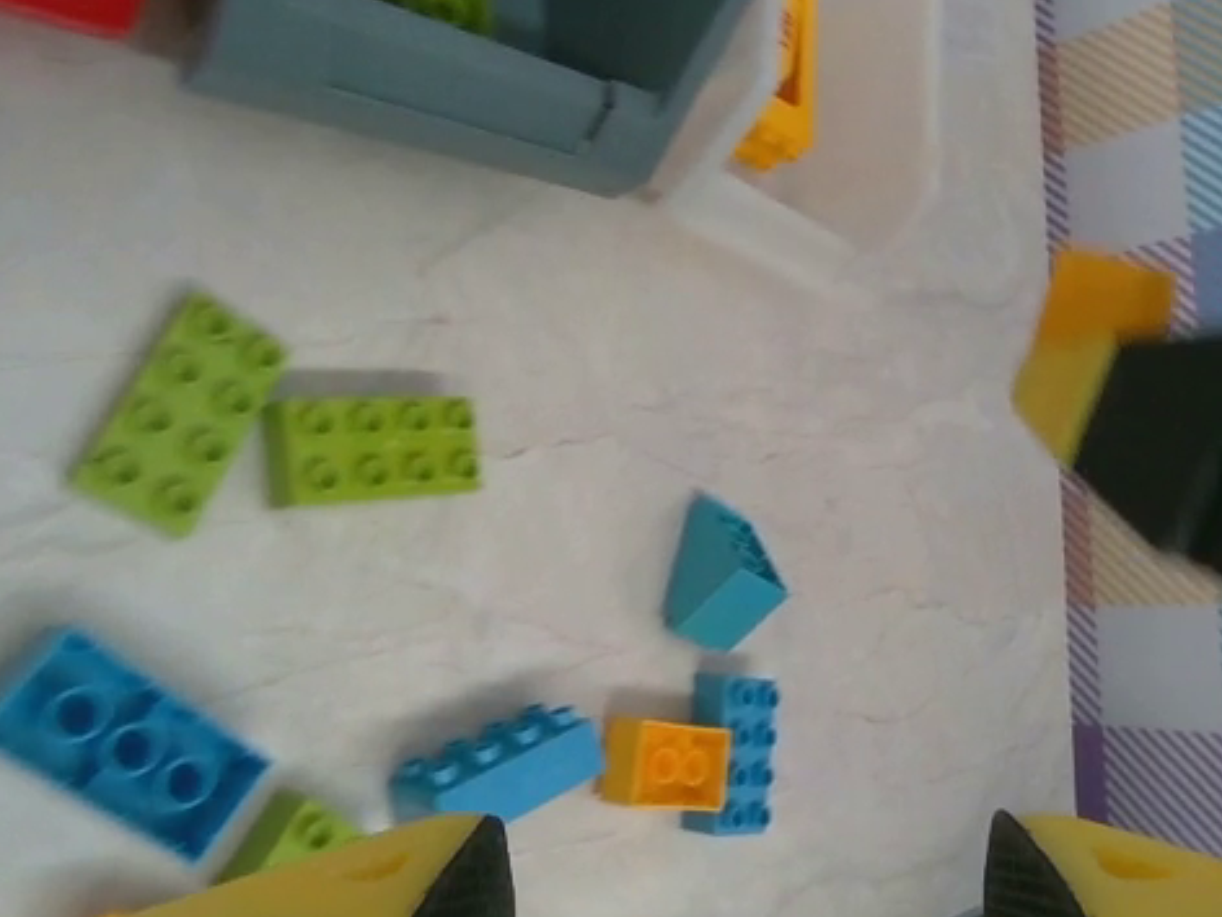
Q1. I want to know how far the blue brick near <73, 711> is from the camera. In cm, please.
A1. Around 24.6 centimetres.

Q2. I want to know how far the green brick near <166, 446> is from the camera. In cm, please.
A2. Around 27.5 centimetres.

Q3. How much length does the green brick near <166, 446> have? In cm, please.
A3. Roughly 6.3 centimetres at its longest.

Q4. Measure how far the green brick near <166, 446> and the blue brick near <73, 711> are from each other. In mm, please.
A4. Looks like 72 millimetres.

